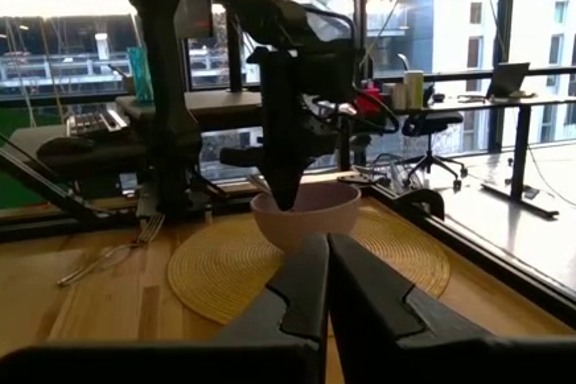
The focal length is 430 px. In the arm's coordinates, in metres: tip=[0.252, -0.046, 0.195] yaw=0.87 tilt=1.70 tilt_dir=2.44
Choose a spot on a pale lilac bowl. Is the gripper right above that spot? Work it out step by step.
Pale lilac bowl: pixel (325, 213)
Spot straight below the gripper: below the image
Error right in the image ≈ 0.024 m
Error up in the image ≈ 0.388 m
Image right, in the arm's axes = (cos(yaw), sin(yaw)) = (cos(0.87), sin(0.87)) = (0.645, 0.764)
Image up, in the arm's axes = (-sin(yaw), cos(yaw)) = (-0.764, 0.645)
Move = error right * image right + error up * image up = 0.024 * (0.645, 0.764) + 0.388 * (-0.764, 0.645) = (-0.281, 0.269) m
Goal = tip + move = (0.252, -0.046) + (-0.281, 0.269) = (-0.029, 0.223) m
Distance to move = sqrt((-0.281)^2 + 0.269^2) = 0.389 m
Lined up (within 0.02 m)? 0.389 >= 0.02, so no
